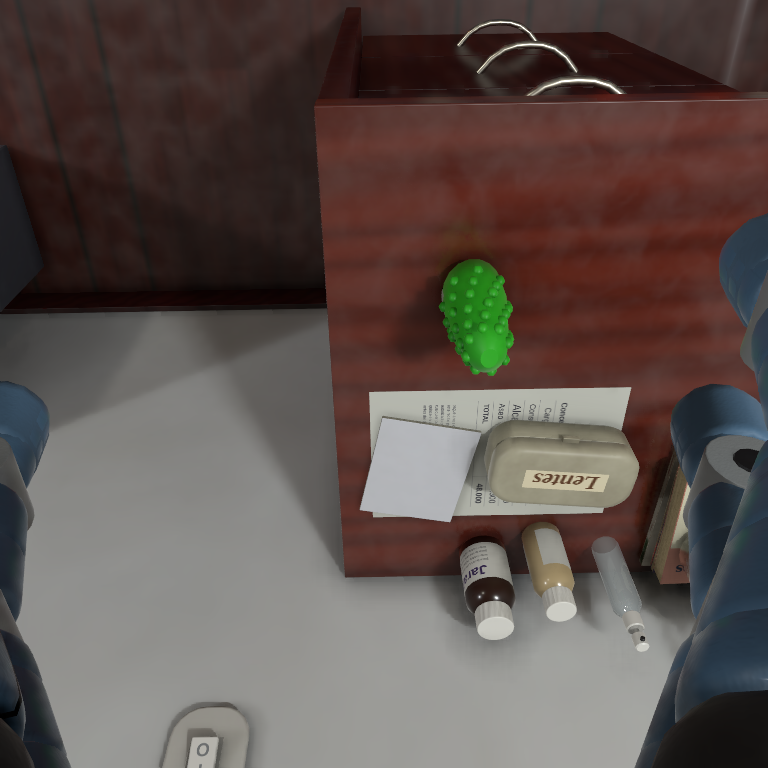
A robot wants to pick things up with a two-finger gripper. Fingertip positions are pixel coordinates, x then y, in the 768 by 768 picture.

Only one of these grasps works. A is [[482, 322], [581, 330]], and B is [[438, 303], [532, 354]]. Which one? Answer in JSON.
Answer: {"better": "B", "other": "finger_hits_object"}

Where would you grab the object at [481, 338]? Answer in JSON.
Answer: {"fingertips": [[439, 339], [523, 316]]}

